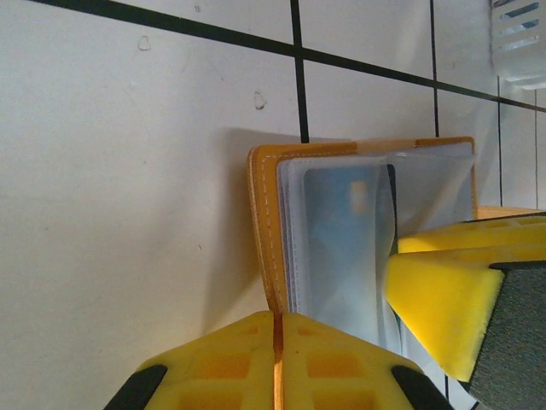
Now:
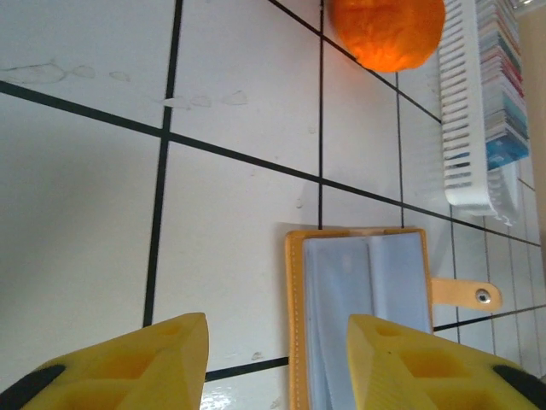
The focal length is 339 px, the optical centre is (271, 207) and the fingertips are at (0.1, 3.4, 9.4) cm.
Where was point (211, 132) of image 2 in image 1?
out of view
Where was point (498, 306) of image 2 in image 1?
out of view
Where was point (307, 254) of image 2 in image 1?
[287, 186]
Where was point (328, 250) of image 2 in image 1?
[324, 177]
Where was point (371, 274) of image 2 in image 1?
[396, 208]
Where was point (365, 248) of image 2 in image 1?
[386, 171]
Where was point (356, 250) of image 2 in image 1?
[370, 176]
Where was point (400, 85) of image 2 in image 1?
out of view
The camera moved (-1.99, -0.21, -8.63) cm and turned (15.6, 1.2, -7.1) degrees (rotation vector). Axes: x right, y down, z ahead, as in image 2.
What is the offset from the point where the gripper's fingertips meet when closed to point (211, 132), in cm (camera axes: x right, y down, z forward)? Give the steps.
Same point in image 1: out of view, so can't triangulate
Estimated depth ≈ 15.7 cm
Right of the camera = (x - centre x) * depth / focal length = (211 - 271) * 15.7 / 339 = -2.8 cm
Down from the camera = (y - centre y) * depth / focal length = (132 - 207) * 15.7 / 339 = -3.5 cm
From the fingertips = (right, down, depth) - fingertips = (-2.8, -3.5, 15.7) - (0.1, 3.4, 9.4) = (-2.9, -6.9, 6.3) cm
Would the fingertips close on that exact spot? no
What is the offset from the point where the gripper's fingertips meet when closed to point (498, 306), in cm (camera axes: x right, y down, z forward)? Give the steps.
Same point in image 1: out of view, so can't triangulate
Estimated depth ≈ 24.6 cm
Right of the camera ≈ 16.7 cm
Down from the camera ≈ 7.3 cm
From the fingertips = (right, down, depth) - fingertips = (16.7, 7.3, 24.6) - (0.1, 3.4, 9.4) = (16.6, 3.9, 15.2) cm
Would the fingertips close on that exact spot? no
